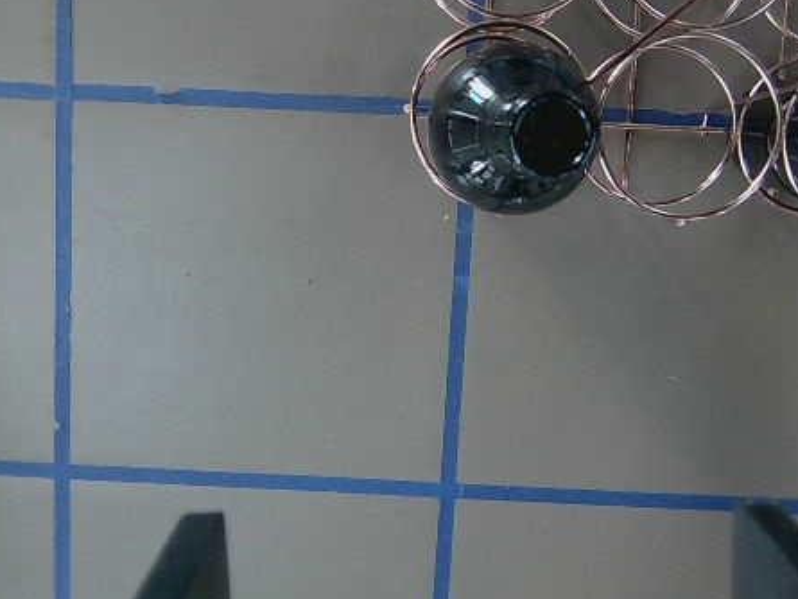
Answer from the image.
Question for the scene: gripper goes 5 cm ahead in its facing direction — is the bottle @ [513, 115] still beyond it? Yep.
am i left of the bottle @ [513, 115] Yep.
